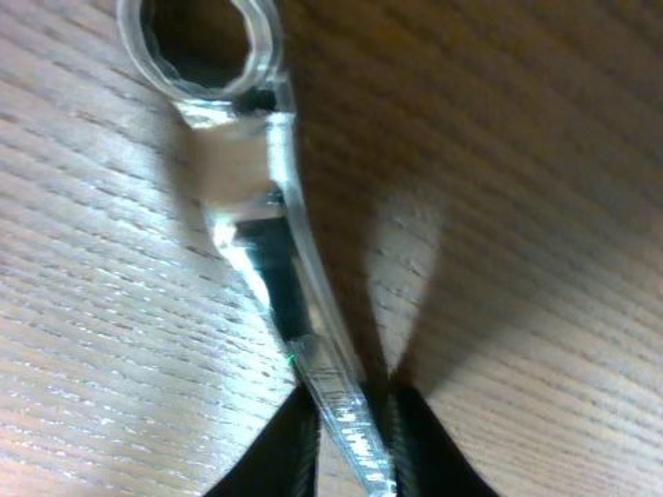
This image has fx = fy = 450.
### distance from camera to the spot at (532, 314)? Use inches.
approximately 3.2 inches

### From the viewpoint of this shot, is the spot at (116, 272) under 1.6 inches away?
no

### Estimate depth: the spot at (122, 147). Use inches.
approximately 2.5 inches

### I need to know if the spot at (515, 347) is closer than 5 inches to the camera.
yes

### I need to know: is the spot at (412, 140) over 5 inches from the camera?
no

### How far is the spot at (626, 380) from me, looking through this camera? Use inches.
approximately 3.6 inches

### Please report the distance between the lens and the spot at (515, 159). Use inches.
approximately 2.5 inches

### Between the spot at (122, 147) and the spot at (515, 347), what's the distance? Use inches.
approximately 3.1 inches

